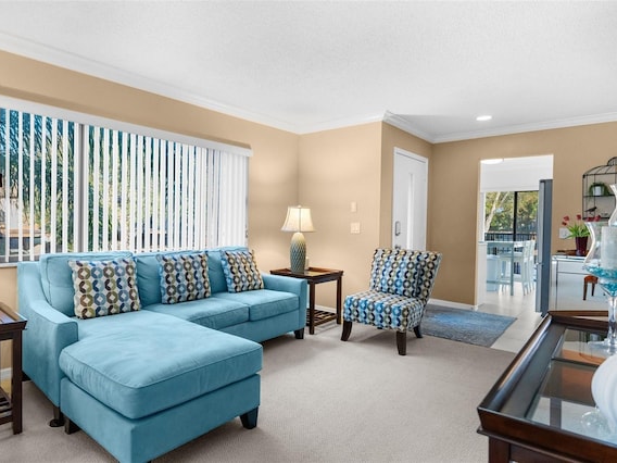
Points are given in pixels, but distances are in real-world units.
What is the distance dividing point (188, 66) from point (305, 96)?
3.95ft

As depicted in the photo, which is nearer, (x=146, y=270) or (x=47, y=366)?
(x=47, y=366)

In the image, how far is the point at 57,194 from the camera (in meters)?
3.01

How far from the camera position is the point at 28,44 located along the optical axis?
277 cm

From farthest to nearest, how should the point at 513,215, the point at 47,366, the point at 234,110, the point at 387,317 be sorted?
the point at 513,215 > the point at 234,110 > the point at 387,317 > the point at 47,366

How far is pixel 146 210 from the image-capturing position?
362 centimetres

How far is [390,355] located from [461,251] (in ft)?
8.81

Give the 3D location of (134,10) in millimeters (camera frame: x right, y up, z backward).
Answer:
(-1041, 1318, -2320)

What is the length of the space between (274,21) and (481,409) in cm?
235

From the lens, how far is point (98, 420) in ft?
5.89

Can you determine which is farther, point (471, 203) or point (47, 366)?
point (471, 203)

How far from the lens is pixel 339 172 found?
16.2ft

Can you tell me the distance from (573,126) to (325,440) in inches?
179

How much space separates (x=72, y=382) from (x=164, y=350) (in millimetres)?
507

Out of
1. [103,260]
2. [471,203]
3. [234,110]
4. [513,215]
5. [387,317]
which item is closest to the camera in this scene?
[103,260]

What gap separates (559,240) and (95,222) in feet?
16.0

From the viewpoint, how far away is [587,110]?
431 centimetres

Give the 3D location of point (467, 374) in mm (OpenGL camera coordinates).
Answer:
(1226, -1104, -3092)

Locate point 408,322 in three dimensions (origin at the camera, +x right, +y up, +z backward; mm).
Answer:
(876, -793, -3483)

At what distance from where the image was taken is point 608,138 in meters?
4.46

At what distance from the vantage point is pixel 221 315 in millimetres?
3035

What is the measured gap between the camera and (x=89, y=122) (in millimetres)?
3136

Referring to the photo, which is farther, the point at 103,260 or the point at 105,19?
the point at 103,260
